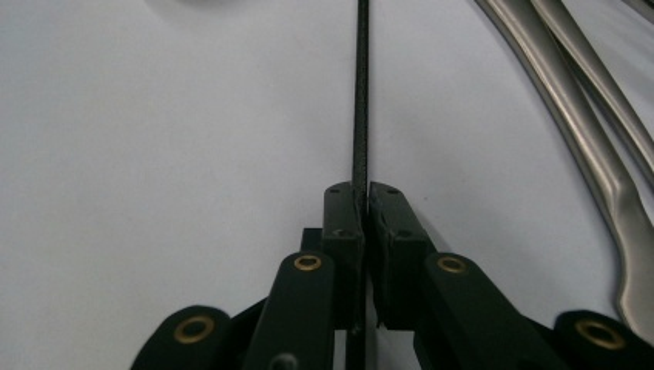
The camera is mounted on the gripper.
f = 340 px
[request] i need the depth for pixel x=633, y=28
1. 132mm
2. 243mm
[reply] 1. 132mm
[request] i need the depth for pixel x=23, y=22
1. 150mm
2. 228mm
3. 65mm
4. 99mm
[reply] 1. 150mm
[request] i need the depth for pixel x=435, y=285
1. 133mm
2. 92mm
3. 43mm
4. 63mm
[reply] 4. 63mm
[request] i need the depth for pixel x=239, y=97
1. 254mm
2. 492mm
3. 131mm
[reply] 3. 131mm
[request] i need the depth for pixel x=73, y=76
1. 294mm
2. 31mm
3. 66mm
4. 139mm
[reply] 4. 139mm
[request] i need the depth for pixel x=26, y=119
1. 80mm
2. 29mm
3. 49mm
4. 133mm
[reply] 4. 133mm
